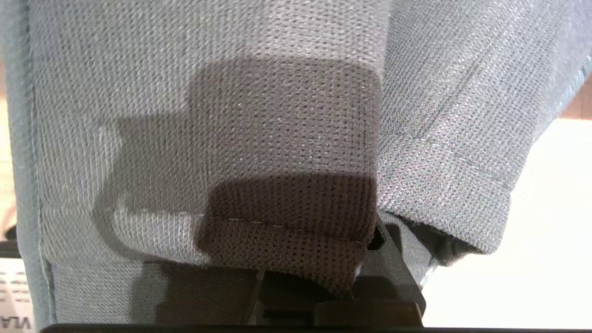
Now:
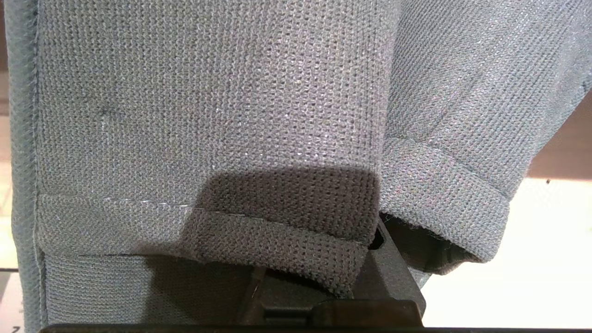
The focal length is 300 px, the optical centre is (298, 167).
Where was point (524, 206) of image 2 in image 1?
[567, 153]
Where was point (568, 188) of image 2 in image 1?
out of view
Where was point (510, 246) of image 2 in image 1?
[540, 199]
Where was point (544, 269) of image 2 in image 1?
[573, 224]
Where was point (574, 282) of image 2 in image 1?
out of view
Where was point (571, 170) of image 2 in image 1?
out of view
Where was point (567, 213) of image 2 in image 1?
out of view
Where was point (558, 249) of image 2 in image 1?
out of view
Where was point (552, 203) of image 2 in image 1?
out of view
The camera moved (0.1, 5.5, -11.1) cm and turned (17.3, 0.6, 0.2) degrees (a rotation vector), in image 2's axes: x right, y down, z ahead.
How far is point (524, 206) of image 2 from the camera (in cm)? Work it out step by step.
In image 1: (567, 153)
Lens distortion: small
Corrected for the turn = (567, 153) rotated by (-17.3, -0.6, -0.2) degrees = (570, 244)
Parallax in x = 570 - 524 = 46 px
Pixels from centre = 570 - 298 = 272 px
Depth = (focal length · move right - pixels from centre · move ahead) / parallax = (300 · 0.1 - 272 · (-11.1)) / 46 = (30 - (-3019.2)) / 46 = 3049.2 / 46 = 66.3 cm
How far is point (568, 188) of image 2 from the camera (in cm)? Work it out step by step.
In image 1: out of view, so can't triangulate
Depth by eye ≈ 68.6 cm
